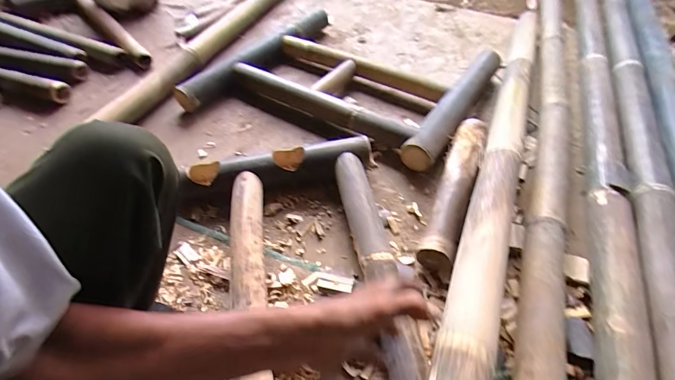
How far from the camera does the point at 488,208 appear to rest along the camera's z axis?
1.874ft

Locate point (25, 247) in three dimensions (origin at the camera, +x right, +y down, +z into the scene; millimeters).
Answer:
(-232, 43, 268)

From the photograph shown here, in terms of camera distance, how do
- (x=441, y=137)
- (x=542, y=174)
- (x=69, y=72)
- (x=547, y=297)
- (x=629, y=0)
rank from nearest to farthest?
(x=547, y=297), (x=542, y=174), (x=441, y=137), (x=69, y=72), (x=629, y=0)

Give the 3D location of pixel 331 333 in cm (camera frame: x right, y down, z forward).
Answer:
(-0.5, 13.0, 32.8)

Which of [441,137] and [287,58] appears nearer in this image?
[441,137]

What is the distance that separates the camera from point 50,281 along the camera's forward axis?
0.915 feet

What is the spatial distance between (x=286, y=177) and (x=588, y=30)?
105.5cm

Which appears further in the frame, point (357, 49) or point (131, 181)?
point (357, 49)

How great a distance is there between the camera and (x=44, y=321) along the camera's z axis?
275mm

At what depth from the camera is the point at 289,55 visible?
106.5 cm

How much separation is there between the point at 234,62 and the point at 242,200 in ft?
1.822

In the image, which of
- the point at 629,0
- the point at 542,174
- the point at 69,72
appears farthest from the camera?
the point at 629,0

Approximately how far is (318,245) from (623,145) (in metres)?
0.661

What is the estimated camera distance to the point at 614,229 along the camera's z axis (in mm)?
616

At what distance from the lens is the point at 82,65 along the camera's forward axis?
1.077m

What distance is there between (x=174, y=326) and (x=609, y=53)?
1247mm

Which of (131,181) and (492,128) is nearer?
(131,181)

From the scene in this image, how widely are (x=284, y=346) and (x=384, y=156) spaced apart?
60.4 centimetres

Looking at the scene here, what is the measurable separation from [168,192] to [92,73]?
0.994 m

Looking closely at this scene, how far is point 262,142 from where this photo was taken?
919 mm

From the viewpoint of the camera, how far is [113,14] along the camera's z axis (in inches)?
49.45

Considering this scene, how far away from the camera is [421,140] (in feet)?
2.647

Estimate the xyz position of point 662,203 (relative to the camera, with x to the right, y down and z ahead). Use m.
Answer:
(0.592, 0.024, 0.659)
